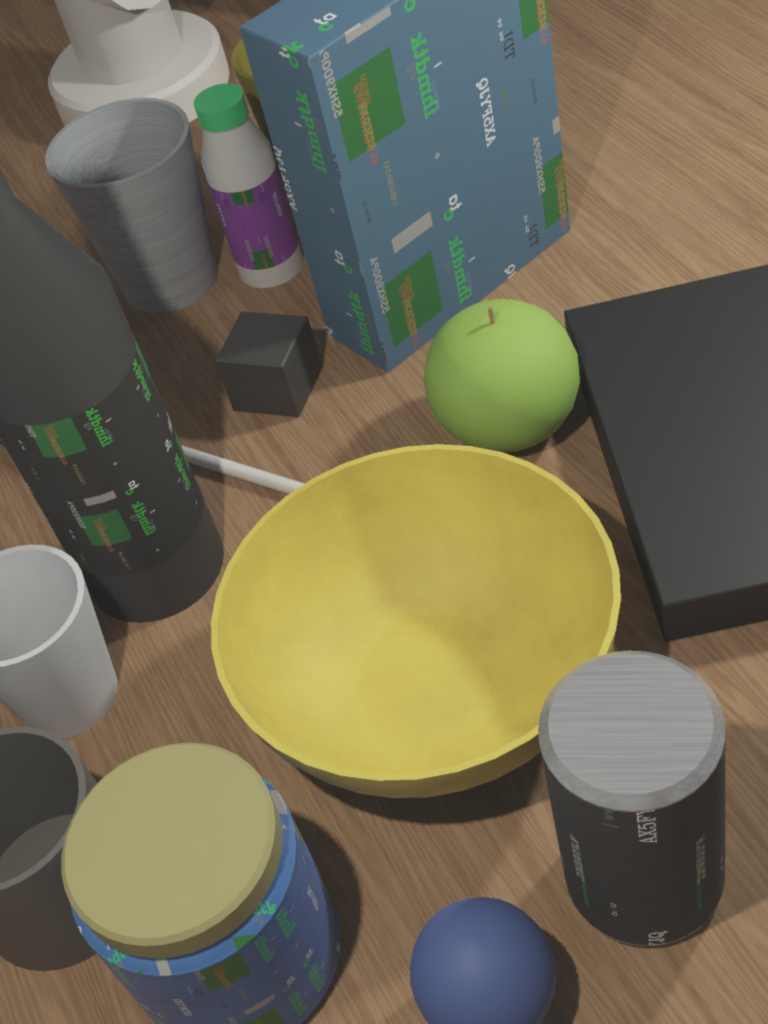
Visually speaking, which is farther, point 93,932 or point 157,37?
point 157,37

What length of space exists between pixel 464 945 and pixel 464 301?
423 millimetres

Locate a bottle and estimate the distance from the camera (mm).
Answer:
[246,189], 823 mm

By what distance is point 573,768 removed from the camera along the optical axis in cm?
48.0

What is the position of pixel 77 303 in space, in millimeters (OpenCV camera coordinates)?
(-130, -89, 582)

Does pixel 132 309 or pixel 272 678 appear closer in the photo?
pixel 272 678

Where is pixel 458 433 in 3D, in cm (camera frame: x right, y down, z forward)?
(3.9, -4.1, 72.1)

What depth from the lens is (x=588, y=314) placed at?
76.4 cm

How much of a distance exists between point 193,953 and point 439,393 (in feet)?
1.068

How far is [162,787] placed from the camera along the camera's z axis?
20.57 inches

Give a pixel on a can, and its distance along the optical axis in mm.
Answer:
(637,794), 469 mm

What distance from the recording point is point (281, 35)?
66.9cm

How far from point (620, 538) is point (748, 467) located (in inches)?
2.85

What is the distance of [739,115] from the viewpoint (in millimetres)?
905

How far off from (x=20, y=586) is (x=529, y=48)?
39.7cm

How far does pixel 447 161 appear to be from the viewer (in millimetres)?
752

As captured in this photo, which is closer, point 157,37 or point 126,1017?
point 126,1017

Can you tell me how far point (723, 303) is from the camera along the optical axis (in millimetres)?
750

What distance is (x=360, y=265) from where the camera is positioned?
0.746m
